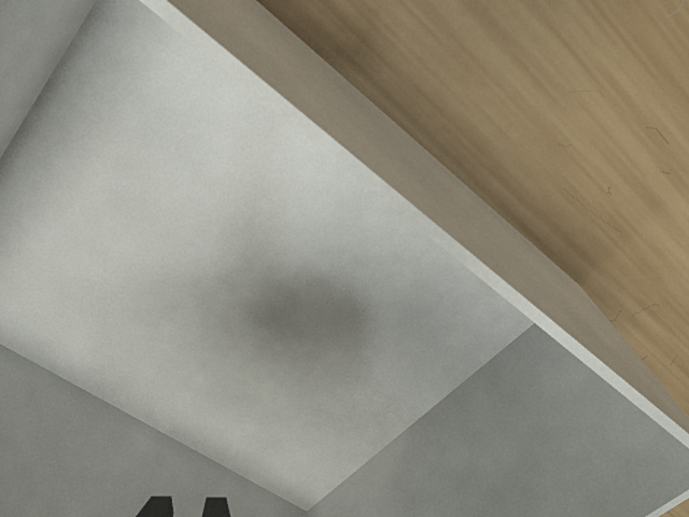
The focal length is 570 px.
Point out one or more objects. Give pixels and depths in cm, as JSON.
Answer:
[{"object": "bin", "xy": [213, 291], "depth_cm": 21.1}]

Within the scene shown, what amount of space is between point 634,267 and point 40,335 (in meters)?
0.228

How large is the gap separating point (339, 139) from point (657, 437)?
0.415 ft

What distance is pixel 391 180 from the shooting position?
109 mm

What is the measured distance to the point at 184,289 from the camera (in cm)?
21.0

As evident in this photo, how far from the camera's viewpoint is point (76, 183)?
188mm

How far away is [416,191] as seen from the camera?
119 millimetres

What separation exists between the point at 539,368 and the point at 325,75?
130 millimetres

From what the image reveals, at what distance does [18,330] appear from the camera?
214mm

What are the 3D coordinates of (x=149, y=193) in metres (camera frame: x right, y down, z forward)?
(-0.066, -0.022, 0.191)

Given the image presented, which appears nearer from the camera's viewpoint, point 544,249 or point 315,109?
point 315,109

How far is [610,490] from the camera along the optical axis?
0.162m

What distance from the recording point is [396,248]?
0.207m

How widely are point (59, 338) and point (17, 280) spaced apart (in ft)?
0.092

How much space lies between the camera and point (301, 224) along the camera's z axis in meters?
0.200

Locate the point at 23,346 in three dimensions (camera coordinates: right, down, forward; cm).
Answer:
(-12.5, 3.4, 21.7)

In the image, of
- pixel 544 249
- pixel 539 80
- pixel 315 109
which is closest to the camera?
pixel 315 109

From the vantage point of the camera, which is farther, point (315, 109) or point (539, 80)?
point (539, 80)
